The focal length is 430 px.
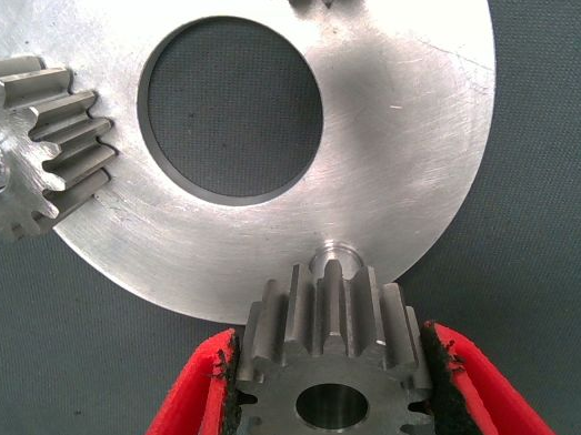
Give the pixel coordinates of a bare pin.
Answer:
(347,263)

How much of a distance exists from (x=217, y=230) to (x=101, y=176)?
0.112ft

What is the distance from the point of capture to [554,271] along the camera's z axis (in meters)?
0.126

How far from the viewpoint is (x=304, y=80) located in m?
0.110

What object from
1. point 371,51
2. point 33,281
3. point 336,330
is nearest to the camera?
point 336,330

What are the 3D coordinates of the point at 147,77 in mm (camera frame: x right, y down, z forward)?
(-37, -36, 112)

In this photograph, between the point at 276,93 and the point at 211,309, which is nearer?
the point at 276,93

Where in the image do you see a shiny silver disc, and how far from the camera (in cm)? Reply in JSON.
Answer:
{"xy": [411, 109], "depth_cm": 10.5}

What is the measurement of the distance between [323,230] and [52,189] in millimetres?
68

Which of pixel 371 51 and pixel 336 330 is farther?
pixel 371 51

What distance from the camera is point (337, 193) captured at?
11.6cm

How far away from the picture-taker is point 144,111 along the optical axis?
0.379 feet

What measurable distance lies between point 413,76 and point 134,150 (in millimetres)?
74

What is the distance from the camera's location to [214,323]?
0.145 meters

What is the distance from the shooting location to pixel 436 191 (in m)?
0.113

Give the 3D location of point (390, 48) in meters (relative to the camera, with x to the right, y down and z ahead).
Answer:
(0.023, -0.039, 0.100)

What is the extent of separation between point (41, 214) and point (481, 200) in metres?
0.113

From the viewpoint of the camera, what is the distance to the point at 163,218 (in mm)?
124

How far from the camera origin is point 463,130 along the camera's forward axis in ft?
0.348
